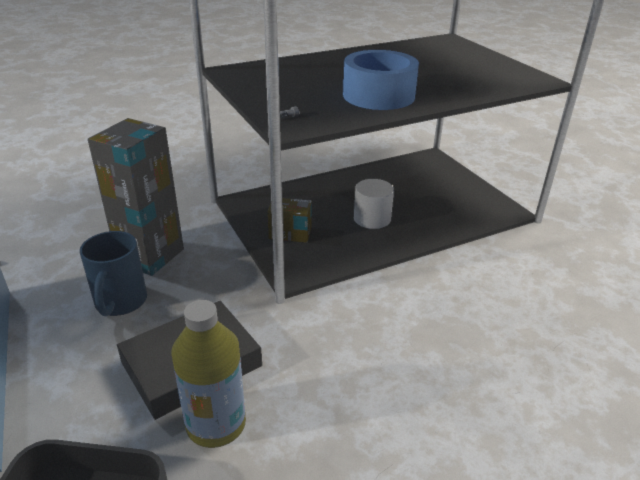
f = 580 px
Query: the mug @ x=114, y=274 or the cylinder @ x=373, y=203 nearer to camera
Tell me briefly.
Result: Depth-wise, of the mug @ x=114, y=274 and the cylinder @ x=373, y=203, the nearer is the mug.
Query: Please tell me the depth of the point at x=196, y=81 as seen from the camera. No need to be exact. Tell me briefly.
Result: Looking through the camera, the point at x=196, y=81 is about 150 cm away.
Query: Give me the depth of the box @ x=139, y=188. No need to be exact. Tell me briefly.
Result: The camera sees the box @ x=139, y=188 at a depth of 77 cm.
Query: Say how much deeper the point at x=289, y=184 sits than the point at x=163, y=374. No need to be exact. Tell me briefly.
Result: The depth of the point at x=289, y=184 exceeds that of the point at x=163, y=374 by 40 cm.
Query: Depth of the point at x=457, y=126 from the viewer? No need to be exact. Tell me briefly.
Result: Measured from the camera, the point at x=457, y=126 is 129 cm away.
